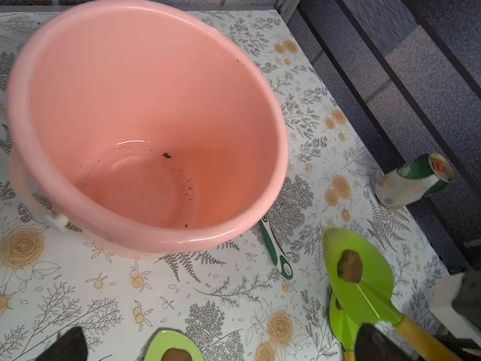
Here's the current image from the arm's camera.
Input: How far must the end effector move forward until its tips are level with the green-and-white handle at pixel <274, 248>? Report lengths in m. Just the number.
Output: 0.257
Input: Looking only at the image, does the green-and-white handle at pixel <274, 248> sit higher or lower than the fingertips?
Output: higher
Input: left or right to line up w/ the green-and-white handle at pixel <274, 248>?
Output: right
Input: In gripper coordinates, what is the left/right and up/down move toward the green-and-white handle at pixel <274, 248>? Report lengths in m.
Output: right: 0.084 and down: 0.176
